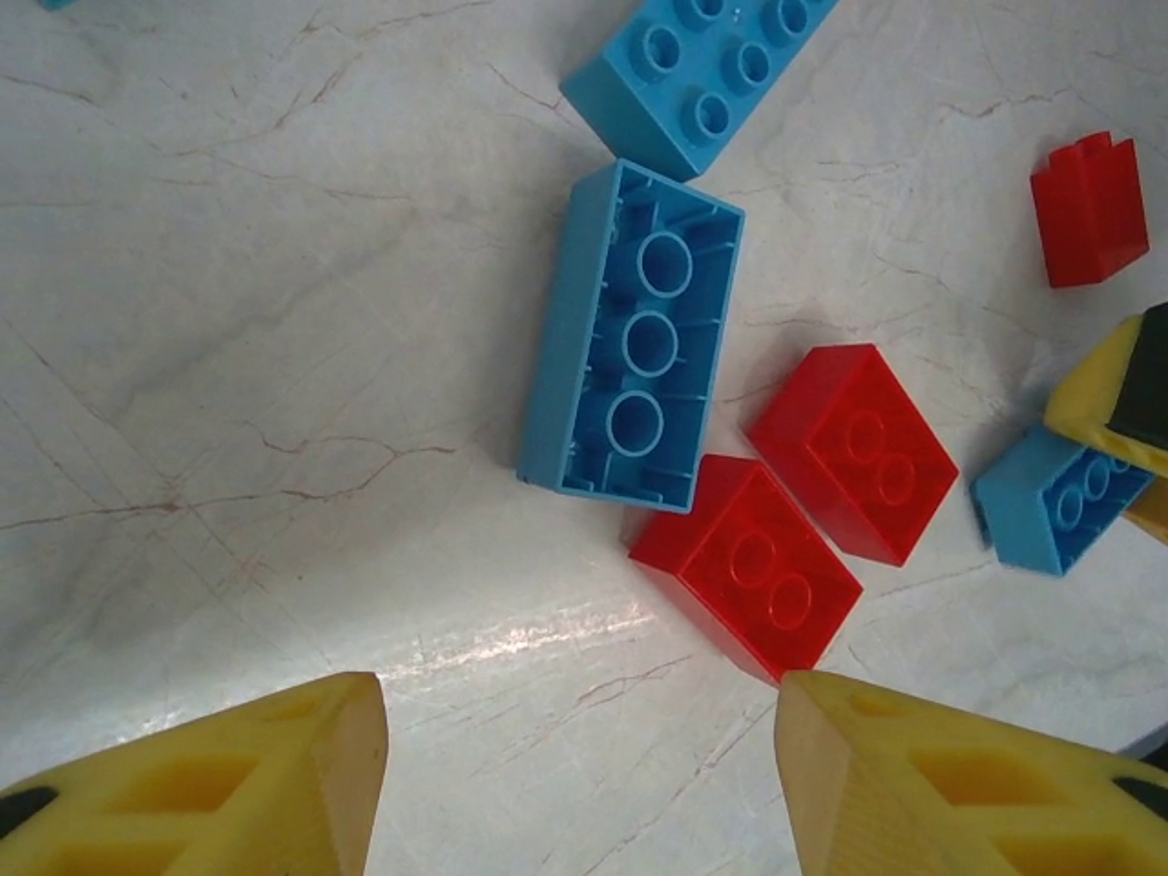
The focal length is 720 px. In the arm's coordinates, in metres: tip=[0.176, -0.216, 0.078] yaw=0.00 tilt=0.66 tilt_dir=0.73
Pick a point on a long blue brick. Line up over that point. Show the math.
Long blue brick: pixel (634, 338)
Spot straight below the gripper: (427, 604)
Gap right in the image ≈ 0.038 m
Gap up in the image ≈ 0.054 m
Image right, in the arm's axes = (cos(yaw), sin(yaw)) = (cos(0.00), sin(0.00)) = (1.000, 0.000)
Image up, in the arm's axes = (-sin(yaw), cos(yaw)) = (0.000, 1.000)
Move = gap right * image right + gap up * image up = 0.038 * (1.000, 0.000) + 0.054 * (0.000, 1.000) = (0.038, 0.054) m
New position = tip + move = (0.176, -0.216) + (0.038, 0.054) = (0.214, -0.162) m
Length of the move = sqrt(0.038^2 + 0.054^2) = 0.066 m
Lined up before moving (within 0.02 m)? 0.066 >= 0.02, so no
